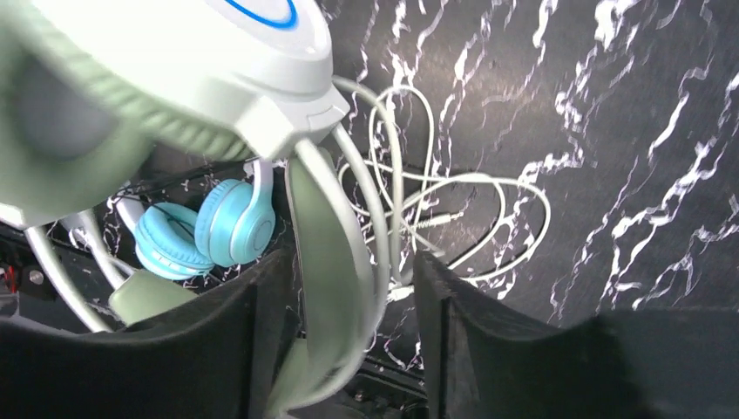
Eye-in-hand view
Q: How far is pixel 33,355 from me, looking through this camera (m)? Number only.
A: 0.046
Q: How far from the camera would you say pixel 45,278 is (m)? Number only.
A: 0.491
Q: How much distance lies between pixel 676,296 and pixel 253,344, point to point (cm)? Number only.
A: 43.9
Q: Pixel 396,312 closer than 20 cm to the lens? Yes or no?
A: No
